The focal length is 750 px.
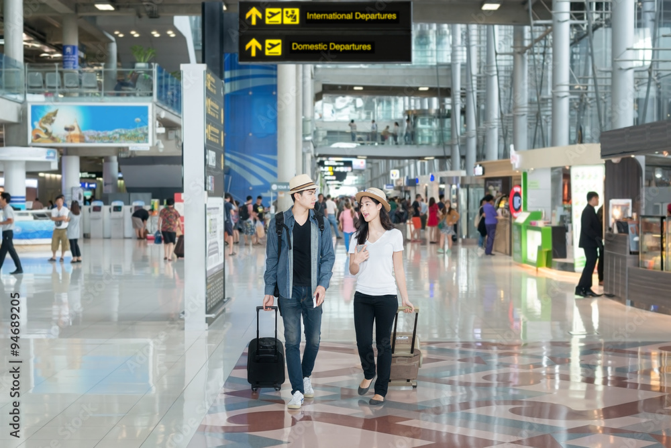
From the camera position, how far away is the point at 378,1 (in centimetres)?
859

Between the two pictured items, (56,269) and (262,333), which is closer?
(262,333)

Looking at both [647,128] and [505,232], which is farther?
[505,232]

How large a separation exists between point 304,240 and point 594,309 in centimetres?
608

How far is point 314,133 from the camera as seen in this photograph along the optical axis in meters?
42.9

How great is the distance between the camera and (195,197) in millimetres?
8281

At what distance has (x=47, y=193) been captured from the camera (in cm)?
4338

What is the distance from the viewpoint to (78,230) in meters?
16.9

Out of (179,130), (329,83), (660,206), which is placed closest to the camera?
(660,206)

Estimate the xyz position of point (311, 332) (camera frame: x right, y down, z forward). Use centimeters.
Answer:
(-16, 74, 518)

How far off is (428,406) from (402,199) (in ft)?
109

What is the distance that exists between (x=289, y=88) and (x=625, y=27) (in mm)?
14397

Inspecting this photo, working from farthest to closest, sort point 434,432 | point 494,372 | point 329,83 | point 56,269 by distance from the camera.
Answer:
point 329,83 > point 56,269 > point 494,372 > point 434,432

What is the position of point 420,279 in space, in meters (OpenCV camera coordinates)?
(1.53, 1.00, 13.53)

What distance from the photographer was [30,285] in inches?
485

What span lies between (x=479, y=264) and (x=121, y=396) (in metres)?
12.4

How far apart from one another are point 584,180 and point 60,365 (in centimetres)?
1106

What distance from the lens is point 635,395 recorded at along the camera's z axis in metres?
5.49

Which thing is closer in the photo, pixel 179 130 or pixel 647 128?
pixel 647 128

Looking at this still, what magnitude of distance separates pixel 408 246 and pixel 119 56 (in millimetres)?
19512

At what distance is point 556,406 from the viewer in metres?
5.19

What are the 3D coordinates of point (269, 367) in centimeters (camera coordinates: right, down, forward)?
(-49, 106, 559)

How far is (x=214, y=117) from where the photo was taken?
28.8ft
